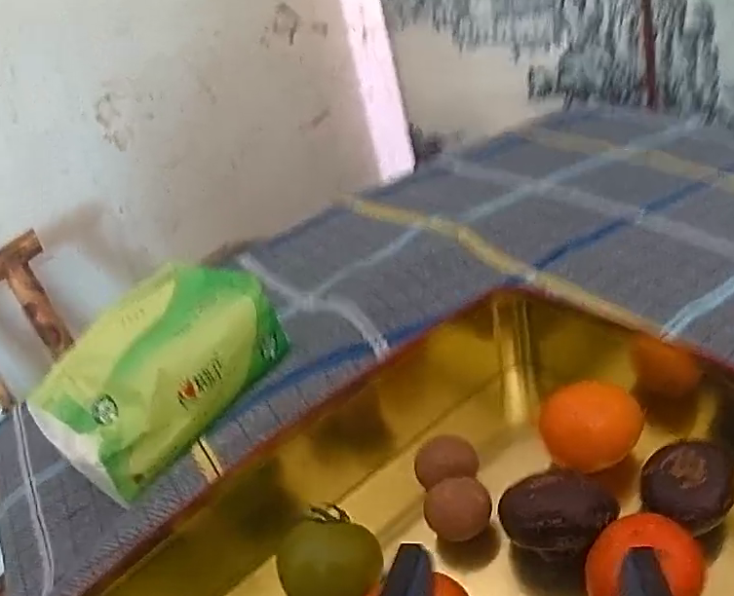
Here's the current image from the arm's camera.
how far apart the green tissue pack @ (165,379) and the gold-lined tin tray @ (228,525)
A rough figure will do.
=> 10 cm
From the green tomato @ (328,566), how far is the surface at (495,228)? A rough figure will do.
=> 30 cm
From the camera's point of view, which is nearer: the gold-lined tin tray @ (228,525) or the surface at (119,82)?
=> the gold-lined tin tray @ (228,525)
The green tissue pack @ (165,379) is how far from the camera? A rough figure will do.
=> 29 cm
